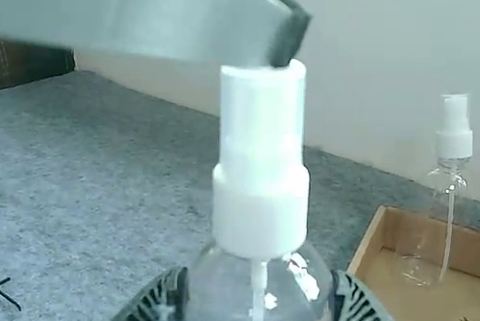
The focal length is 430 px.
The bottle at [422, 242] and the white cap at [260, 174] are 293 millimetres apart.
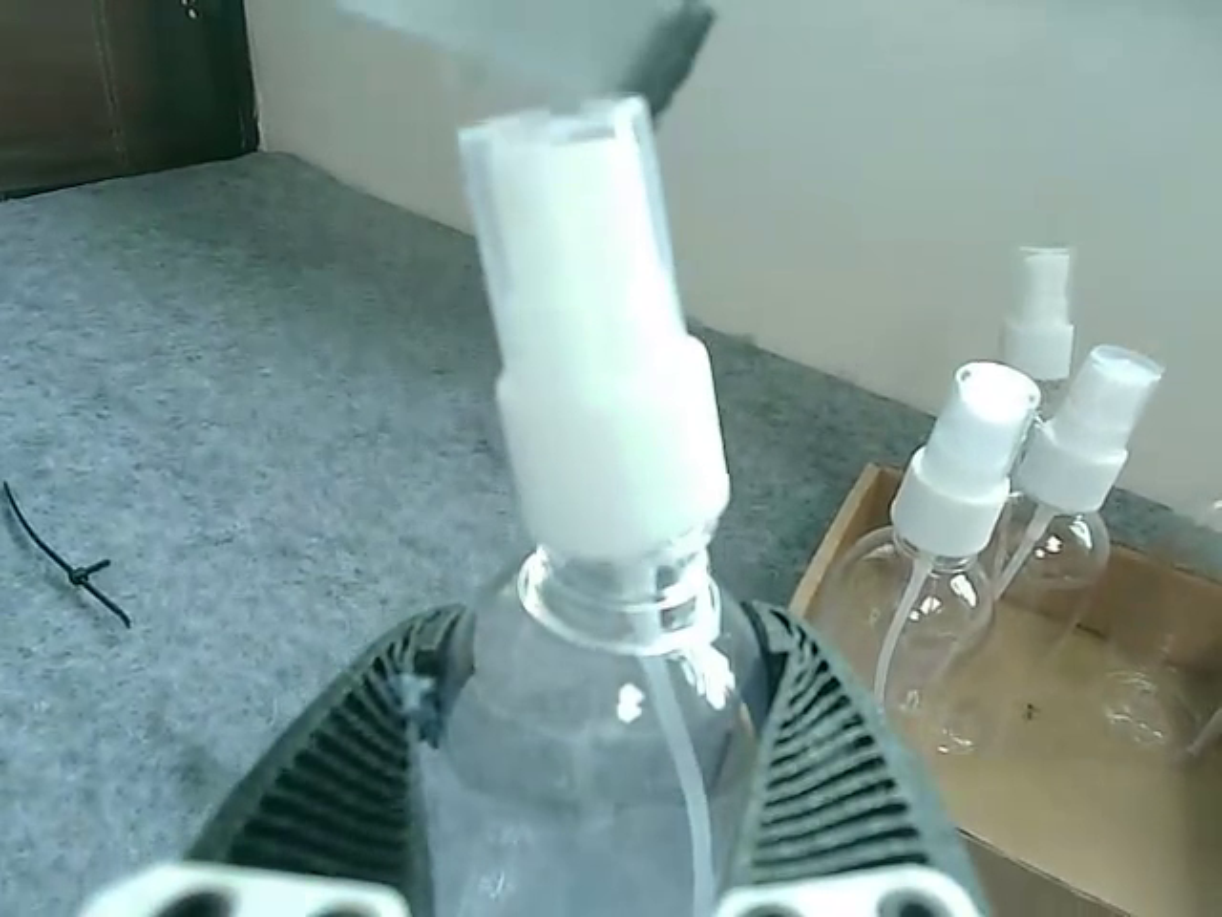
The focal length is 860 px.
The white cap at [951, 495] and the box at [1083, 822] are 148 millimetres apart.
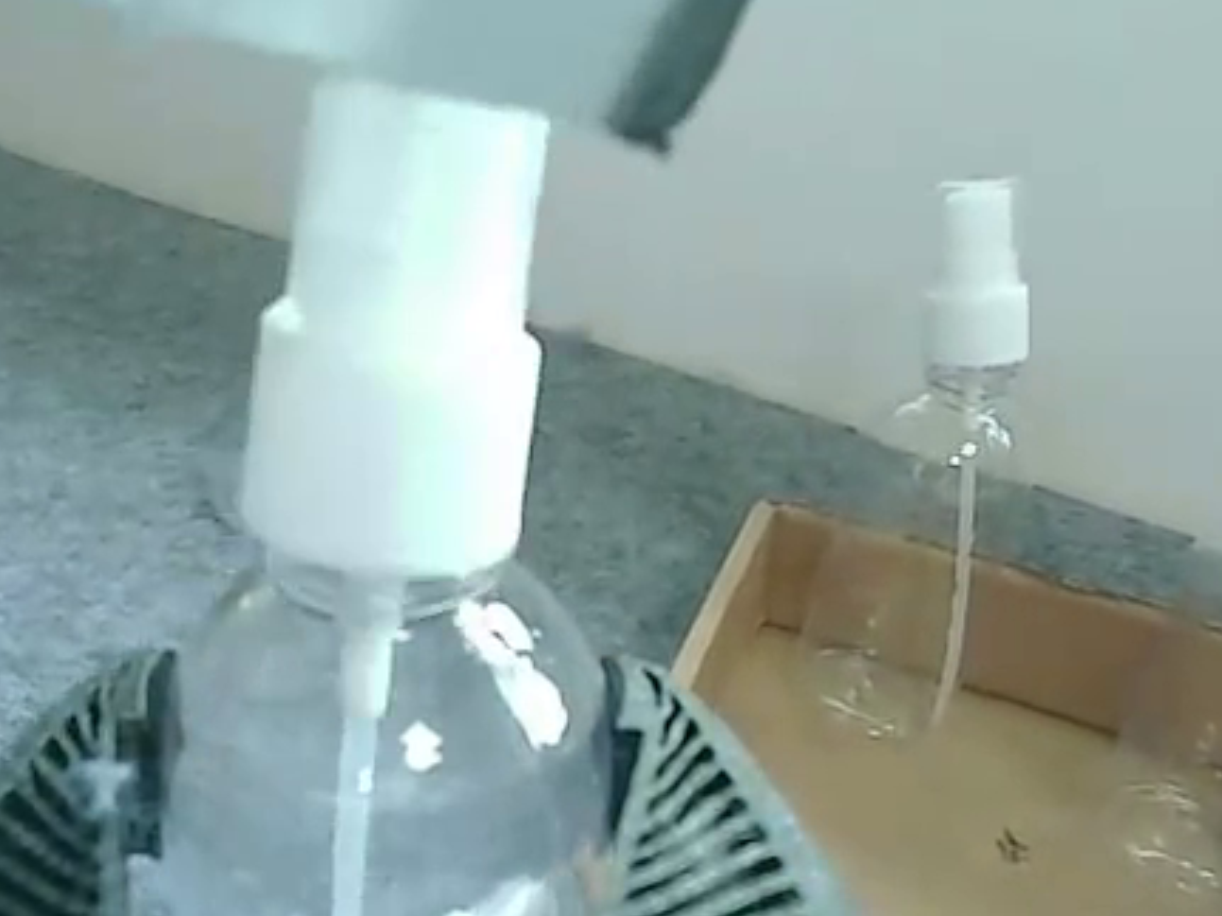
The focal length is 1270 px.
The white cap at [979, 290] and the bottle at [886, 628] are 111 millimetres apart.
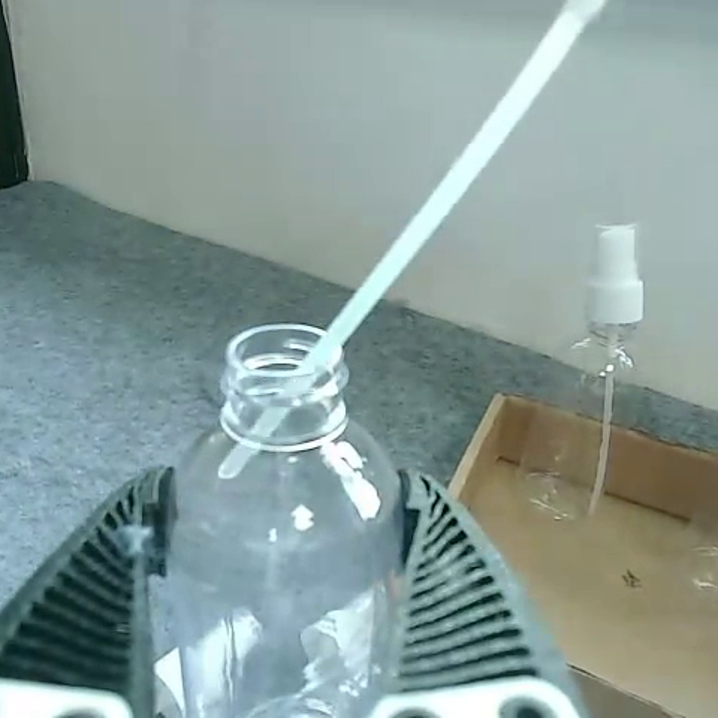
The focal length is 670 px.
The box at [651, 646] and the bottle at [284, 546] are 241 millimetres apart.
